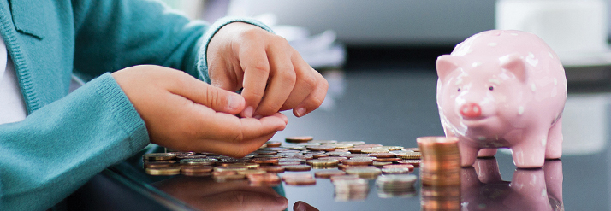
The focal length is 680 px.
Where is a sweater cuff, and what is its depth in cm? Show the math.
Position in the image: (122, 111)
Endpoints: (101, 75), (144, 147)
Apparent span = √((144 − 101)² + (147 − 75)²) = 84 px
True span ≈ 5.6 cm
Distance = focal length × true span / apparent span = 680 × 5.6 / 84 = 45.3 cm
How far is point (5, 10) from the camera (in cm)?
55.5
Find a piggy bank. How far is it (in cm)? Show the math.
Position in the image: (503, 96)
Endpoints: (464, 42), (548, 158)
Apparent span = √((548 − 464)² + (158 − 42)²) = 143 px
True span ≈ 9.2 cm
Distance = focal length × true span / apparent span = 680 × 9.2 / 143 = 43.7 cm
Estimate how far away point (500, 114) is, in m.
0.427
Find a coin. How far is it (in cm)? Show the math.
Position in the image: (198, 161)
Endpoints: (180, 161), (216, 161)
Apparent span = 216 − 180 = 36 px
True span ≈ 2.5 cm
Distance = focal length × true span / apparent span = 680 × 2.5 / 36 = 47.2 cm
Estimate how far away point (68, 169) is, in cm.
43.5
